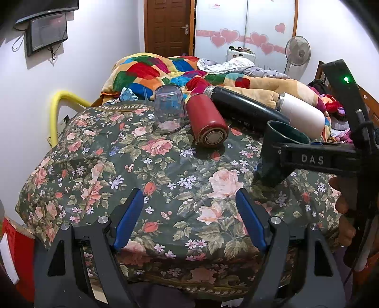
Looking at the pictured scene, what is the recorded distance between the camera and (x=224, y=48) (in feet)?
5.376

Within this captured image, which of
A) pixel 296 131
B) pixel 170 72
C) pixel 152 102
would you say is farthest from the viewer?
pixel 170 72

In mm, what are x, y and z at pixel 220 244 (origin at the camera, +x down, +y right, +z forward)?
(119, 40, 157)

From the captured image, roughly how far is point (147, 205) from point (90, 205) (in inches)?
4.00

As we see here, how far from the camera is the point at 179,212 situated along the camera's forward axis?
0.189 m

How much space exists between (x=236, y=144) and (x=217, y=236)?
17.4 centimetres

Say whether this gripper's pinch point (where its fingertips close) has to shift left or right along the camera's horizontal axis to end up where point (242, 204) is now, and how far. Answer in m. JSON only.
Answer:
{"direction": "right", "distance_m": 0.039}

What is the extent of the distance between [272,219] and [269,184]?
15.3 cm

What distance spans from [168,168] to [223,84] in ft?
2.110

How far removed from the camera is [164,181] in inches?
8.73

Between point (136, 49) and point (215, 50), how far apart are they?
143.3 centimetres

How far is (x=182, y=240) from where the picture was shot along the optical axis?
0.162m

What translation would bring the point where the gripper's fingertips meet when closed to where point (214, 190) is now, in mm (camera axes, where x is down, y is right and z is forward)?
(21, 36, 81)

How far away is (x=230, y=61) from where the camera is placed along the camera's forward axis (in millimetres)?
874

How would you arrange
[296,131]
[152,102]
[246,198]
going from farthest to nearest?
[152,102] > [296,131] > [246,198]

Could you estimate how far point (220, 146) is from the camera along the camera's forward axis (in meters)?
0.272

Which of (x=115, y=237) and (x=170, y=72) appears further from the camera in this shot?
(x=170, y=72)

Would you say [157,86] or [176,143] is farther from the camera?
[157,86]

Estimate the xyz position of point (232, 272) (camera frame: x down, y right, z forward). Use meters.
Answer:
(0.244, 0.087, 0.212)

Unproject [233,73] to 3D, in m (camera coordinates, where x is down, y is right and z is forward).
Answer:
(-0.457, 0.252, 0.730)

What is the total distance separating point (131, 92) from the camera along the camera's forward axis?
0.556 m

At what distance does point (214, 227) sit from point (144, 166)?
148 millimetres

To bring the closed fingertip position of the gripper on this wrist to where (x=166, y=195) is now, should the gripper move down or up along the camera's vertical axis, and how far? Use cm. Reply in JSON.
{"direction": "down", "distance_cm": 2.9}

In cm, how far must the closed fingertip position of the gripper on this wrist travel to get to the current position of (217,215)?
8.5

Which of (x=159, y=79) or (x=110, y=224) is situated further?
(x=159, y=79)

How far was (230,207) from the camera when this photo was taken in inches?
7.56

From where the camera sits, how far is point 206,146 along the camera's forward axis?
0.256 meters
